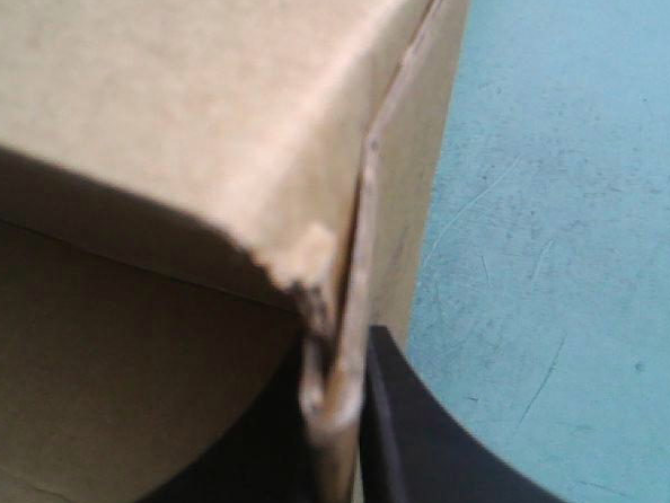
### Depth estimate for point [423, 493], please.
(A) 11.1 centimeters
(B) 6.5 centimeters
(B)

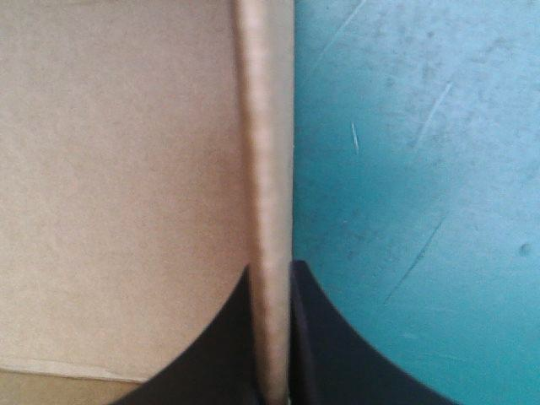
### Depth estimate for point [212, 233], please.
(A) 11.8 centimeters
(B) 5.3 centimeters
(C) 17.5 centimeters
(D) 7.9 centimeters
(C)

